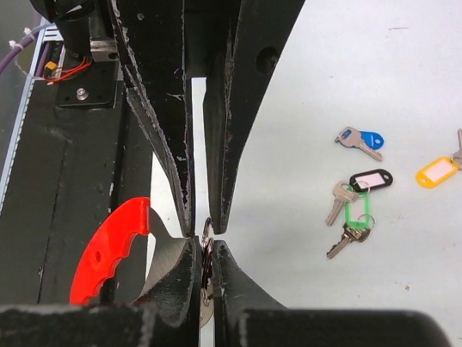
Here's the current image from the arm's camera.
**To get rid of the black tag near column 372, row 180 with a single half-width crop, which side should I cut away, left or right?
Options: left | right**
right

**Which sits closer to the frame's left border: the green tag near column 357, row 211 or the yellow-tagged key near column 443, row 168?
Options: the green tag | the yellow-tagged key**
the green tag

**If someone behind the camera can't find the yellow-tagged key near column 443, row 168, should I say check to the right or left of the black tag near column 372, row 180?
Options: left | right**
right

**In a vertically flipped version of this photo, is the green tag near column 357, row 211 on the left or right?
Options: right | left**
right

